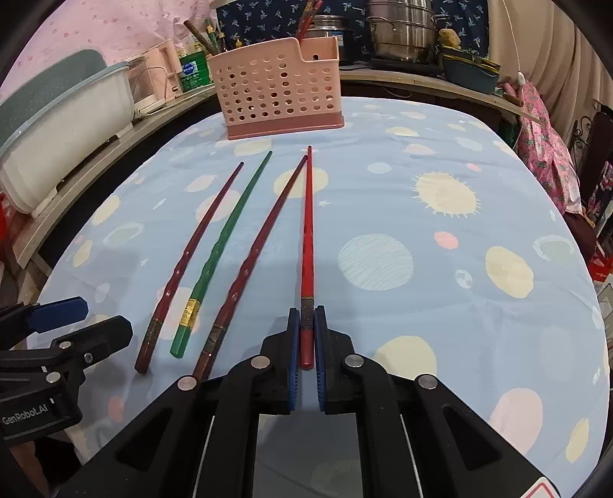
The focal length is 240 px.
Q: How far is the perforated pink plastic basket @ [278, 96] from me, looking through this camera?
A: About 27.4 cm.
Q: From this vantage point, how far off is pixel [239, 179]?
A: Around 23.9 cm.
Q: depth from camera for pixel [439, 126]
A: Pixel [439, 126] sits about 29.7 cm away.
Q: If I'm looking through this camera, how far away is pixel [154, 430]?
A: 4.1 cm from the camera.
Q: Depth estimate for pixel [295, 233], please.
A: Maybe 17.4 cm.
Q: What's the range from the camera to pixel [330, 274]?
A: Maybe 14.7 cm.
Q: Work out how far pixel [390, 79] is from the camera's viewpoint.
A: 52.2 cm, roughly.
Q: How much distance separates the camera from pixel [243, 156]?
A: Looks like 27.3 cm.
